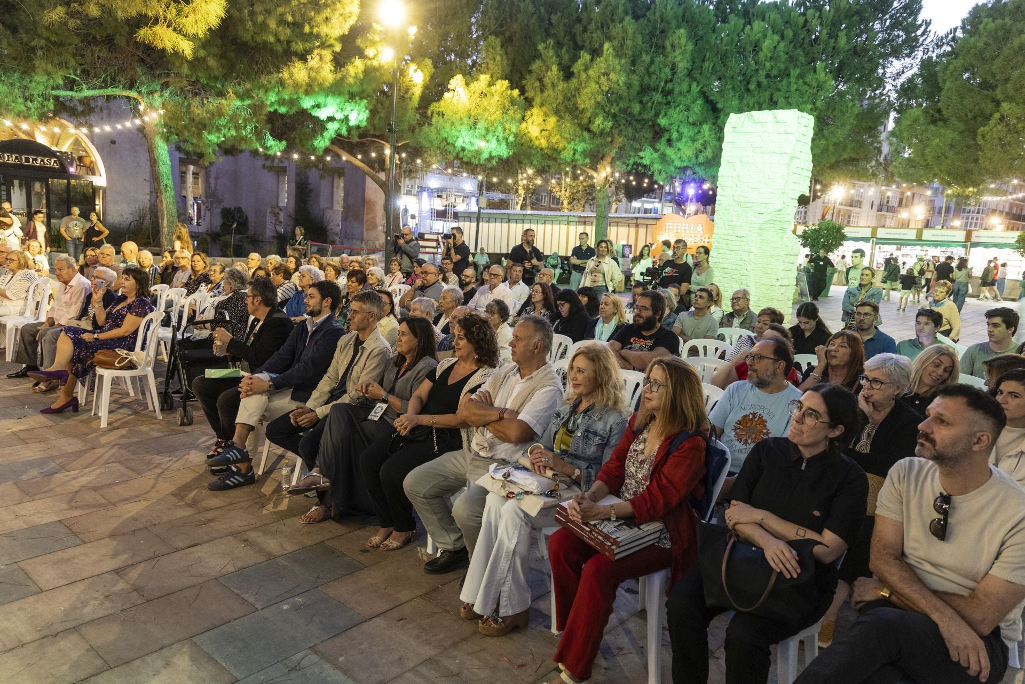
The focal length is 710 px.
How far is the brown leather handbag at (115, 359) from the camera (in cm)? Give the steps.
Opposite edges: (92, 361), (138, 361)
Physical size ≈ 37.4 cm
Size in the image = 138 − 92 = 46 px
Depth = focal length × physical size / size in the image = 710 × 37.4 / 46 = 577.3 cm
